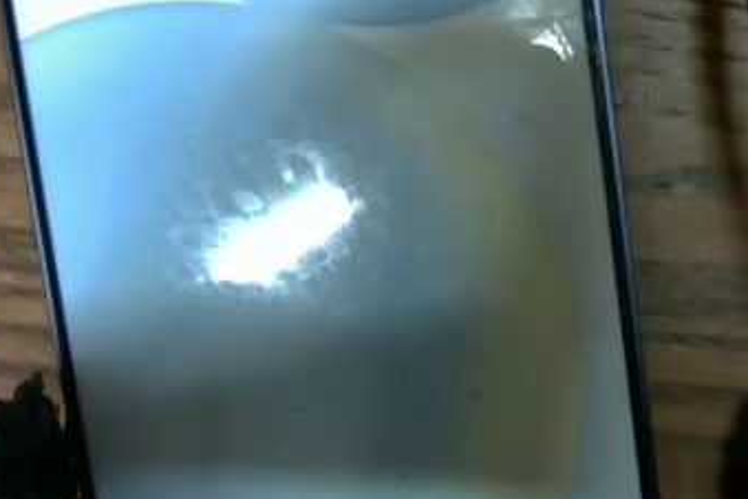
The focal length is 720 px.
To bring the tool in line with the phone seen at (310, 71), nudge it left.
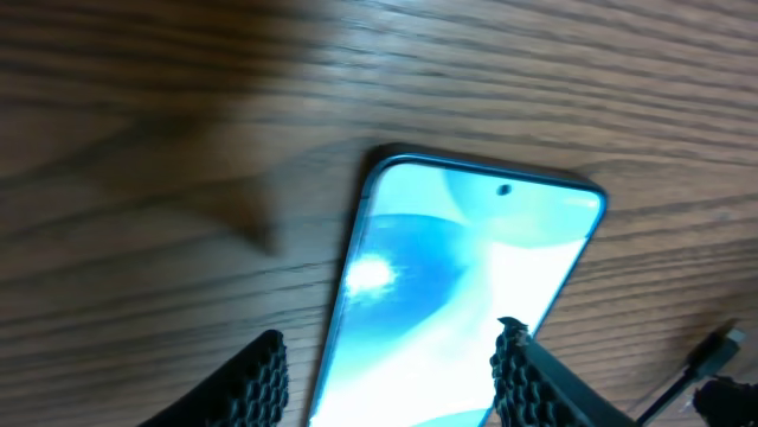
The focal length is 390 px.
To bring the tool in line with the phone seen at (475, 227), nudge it right.
